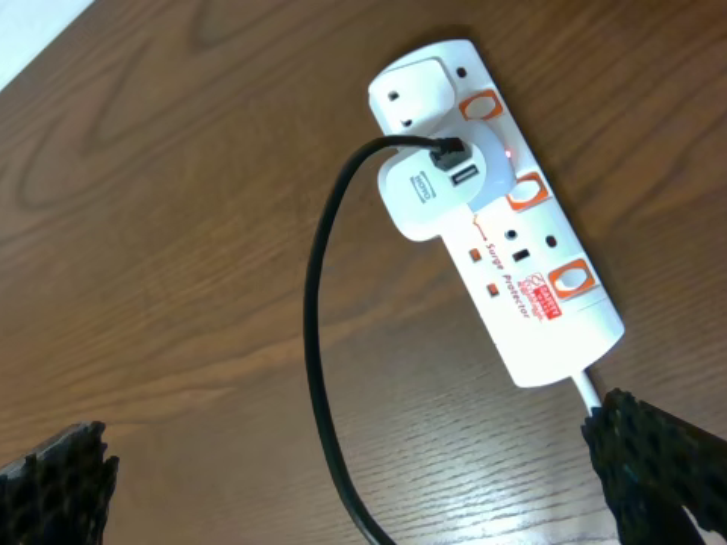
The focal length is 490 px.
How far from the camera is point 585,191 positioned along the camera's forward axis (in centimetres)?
29.0

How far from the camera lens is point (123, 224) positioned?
0.403 m

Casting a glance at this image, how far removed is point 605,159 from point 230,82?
25.9 centimetres

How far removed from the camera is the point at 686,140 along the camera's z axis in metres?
0.272

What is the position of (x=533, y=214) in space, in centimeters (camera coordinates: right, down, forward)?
(9.3, -3.2, 27.7)

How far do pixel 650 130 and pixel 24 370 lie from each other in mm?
548

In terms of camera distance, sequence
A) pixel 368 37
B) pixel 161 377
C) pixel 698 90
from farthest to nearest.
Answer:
1. pixel 161 377
2. pixel 368 37
3. pixel 698 90

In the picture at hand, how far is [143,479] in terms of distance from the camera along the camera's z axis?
0.415m

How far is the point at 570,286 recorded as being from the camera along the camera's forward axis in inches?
10.70

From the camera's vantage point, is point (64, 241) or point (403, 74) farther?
point (64, 241)

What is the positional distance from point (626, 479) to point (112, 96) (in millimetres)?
444

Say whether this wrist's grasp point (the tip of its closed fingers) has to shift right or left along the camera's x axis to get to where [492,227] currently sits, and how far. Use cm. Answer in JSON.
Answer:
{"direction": "right", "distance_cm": 7.9}

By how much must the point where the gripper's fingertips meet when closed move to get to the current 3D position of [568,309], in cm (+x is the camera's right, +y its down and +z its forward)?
(11.6, -1.5, 17.6)

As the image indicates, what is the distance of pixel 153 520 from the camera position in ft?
1.361

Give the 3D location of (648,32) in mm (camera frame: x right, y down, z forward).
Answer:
(154, -130, 274)

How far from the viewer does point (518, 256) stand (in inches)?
10.95

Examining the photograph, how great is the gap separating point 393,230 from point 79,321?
304mm

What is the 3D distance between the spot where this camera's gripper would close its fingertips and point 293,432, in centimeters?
28.5

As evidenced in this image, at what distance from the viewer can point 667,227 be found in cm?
27.8

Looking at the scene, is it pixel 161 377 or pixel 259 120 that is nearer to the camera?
pixel 259 120

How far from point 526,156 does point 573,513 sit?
0.703ft

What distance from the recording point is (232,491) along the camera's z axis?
0.384 metres

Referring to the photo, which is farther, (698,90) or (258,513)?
(258,513)

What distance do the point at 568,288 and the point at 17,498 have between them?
10.26 inches

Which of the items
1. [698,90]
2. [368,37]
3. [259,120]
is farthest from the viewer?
[259,120]

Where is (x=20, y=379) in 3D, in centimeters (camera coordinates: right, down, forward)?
(-33.9, 10.6, 46.0)

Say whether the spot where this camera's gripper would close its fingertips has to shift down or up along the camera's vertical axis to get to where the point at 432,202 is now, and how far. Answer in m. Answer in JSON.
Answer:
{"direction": "up", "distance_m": 0.071}
